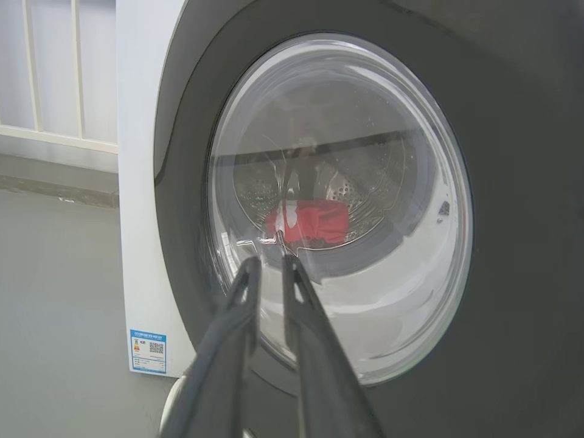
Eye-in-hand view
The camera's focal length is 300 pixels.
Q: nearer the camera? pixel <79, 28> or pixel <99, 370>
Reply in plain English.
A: Between pixel <99, 370> and pixel <79, 28>, the nearer to the camera turns out to be pixel <99, 370>.
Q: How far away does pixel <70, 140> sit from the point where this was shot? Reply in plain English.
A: Pixel <70, 140> sits 99.7cm from the camera.
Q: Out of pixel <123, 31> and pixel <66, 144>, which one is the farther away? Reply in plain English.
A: Of pixel <123, 31> and pixel <66, 144>, the camera is farther from pixel <66, 144>.
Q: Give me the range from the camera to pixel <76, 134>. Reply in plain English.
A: Seen from the camera, pixel <76, 134> lies at a depth of 99.9cm.
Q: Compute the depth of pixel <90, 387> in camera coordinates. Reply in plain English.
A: The camera is separated from pixel <90, 387> by 52.5cm.
